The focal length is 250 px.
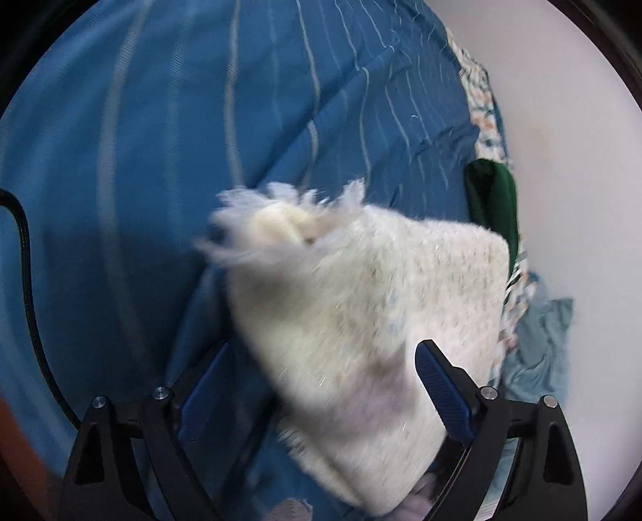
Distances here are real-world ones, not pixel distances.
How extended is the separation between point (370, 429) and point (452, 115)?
1.582 feet

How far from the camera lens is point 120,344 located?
6.8 cm

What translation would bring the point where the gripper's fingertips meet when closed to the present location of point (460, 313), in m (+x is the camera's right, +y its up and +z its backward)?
(0.093, 0.005, -0.017)

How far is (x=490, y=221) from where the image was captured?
1.300 feet

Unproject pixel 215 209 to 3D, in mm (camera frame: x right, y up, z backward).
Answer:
(-47, 26, -96)

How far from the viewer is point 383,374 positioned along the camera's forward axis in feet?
0.36

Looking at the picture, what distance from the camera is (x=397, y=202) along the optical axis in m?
0.20

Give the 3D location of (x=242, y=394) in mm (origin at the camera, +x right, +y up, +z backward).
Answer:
(-41, -62, -107)

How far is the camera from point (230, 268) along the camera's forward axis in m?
0.09

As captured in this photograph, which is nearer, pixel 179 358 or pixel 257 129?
pixel 179 358

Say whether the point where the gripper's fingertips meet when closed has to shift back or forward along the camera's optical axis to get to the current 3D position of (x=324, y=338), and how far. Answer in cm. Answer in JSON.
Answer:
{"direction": "back", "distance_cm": 3.1}

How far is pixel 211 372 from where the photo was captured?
0.08 m

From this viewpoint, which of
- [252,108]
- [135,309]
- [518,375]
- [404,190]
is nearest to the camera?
[135,309]

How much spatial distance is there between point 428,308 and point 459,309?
0.04 m

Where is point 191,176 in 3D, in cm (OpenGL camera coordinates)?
(-5.5, 3.9, -8.6)

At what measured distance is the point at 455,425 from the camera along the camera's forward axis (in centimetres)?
6.8

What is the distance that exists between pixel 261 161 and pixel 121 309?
9.2 cm

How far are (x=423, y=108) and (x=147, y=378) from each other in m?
0.37

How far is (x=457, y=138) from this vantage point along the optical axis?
0.35 metres

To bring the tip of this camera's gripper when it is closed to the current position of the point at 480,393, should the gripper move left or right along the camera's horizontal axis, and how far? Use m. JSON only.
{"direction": "right", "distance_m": 0.057}

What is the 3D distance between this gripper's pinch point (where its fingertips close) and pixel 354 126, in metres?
0.14

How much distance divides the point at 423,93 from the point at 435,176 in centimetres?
12.8

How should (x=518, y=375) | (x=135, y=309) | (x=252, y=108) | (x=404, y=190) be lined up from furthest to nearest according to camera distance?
(x=518, y=375), (x=404, y=190), (x=252, y=108), (x=135, y=309)

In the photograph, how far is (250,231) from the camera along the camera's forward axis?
9.2cm

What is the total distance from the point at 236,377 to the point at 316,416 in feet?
0.14

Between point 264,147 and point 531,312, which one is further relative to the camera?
point 531,312
